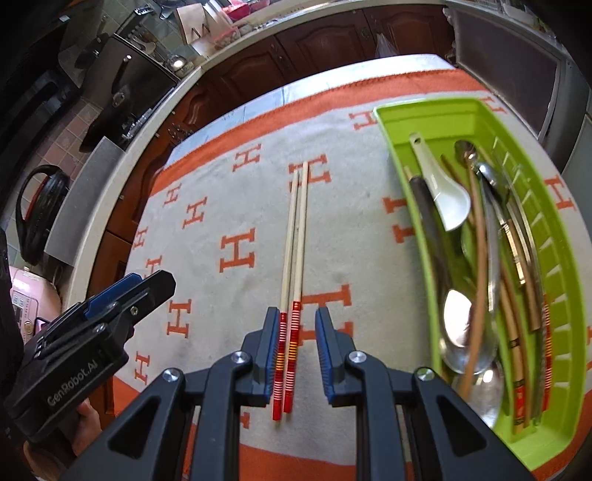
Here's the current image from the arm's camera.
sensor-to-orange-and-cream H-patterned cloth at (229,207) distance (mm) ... 267
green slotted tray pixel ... (425,107)
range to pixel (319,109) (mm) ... 276
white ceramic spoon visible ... yes
